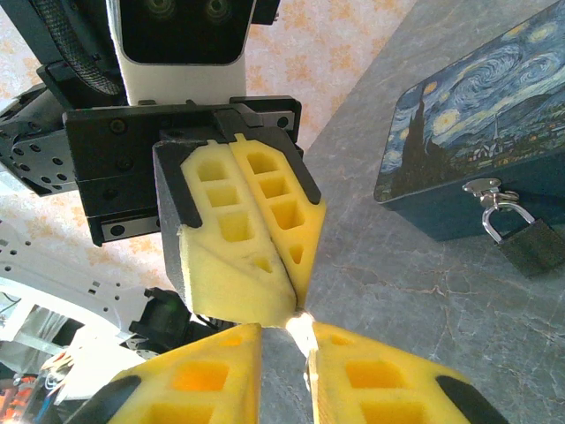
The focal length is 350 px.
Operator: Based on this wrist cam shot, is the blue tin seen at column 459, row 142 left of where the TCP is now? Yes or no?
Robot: No.
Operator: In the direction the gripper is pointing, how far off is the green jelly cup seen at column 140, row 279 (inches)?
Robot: Green jelly cup not visible.
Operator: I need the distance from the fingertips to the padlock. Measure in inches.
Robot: 7.7 inches.
